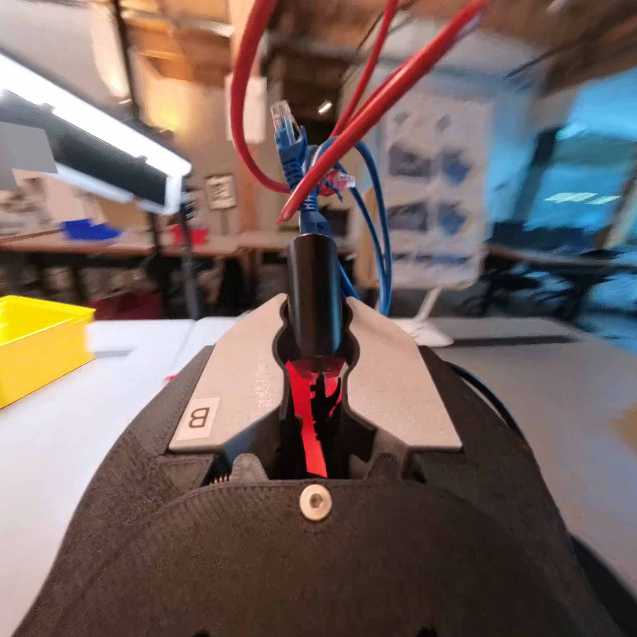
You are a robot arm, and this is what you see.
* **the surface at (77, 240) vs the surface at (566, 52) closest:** the surface at (77, 240)
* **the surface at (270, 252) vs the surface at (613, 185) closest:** the surface at (270, 252)
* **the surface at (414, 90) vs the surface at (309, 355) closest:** the surface at (309, 355)
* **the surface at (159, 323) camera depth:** 71 cm
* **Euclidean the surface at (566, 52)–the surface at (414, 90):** 593 cm
